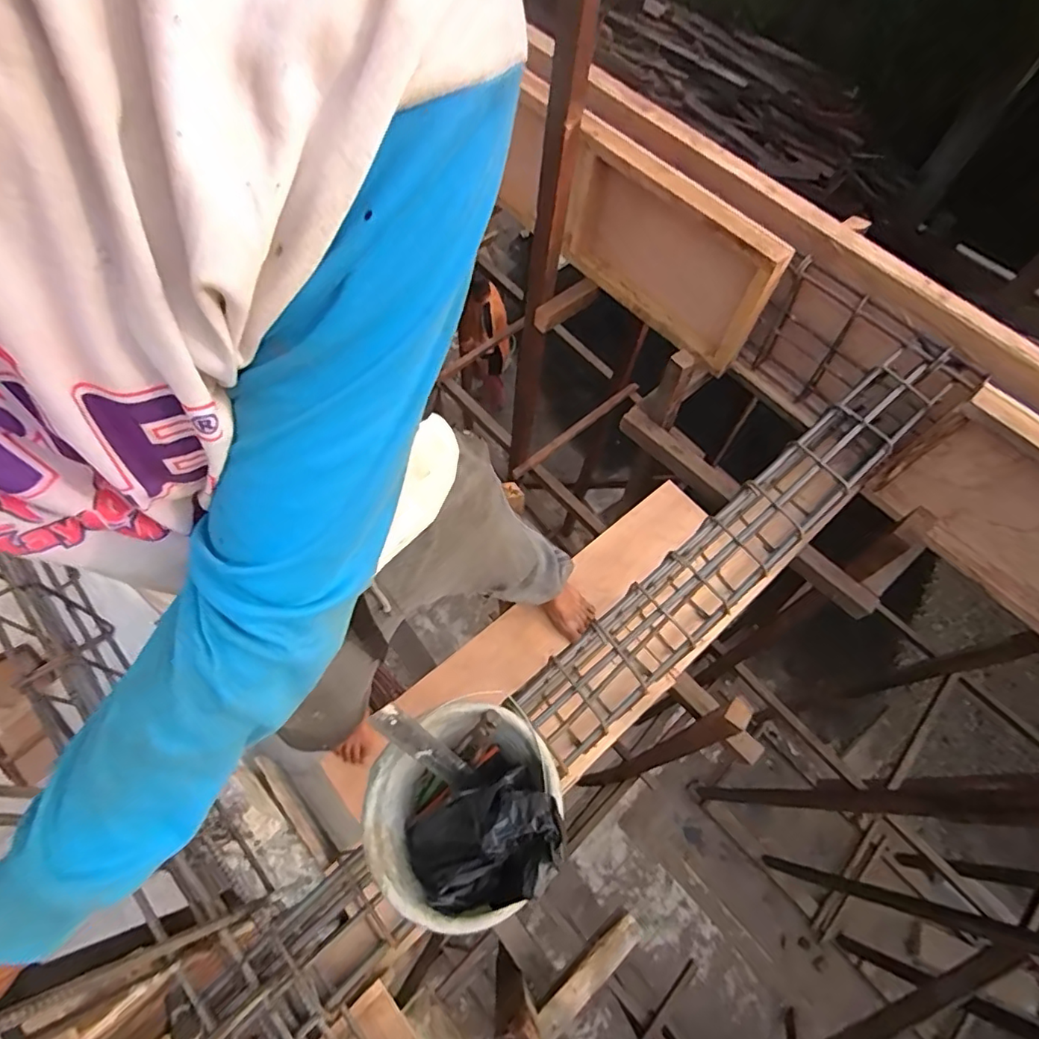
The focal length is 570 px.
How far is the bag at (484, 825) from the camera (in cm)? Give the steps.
Opposite edges: (425, 898), (553, 799)
Actual span ≈ 20.0 cm
Apparent span = sqrt((553 - 425)^2 + (898 - 799)^2) = 162 px
Depth = focal length * actual span / apparent span = 570 * 20.0 / 162 = 70.4 cm
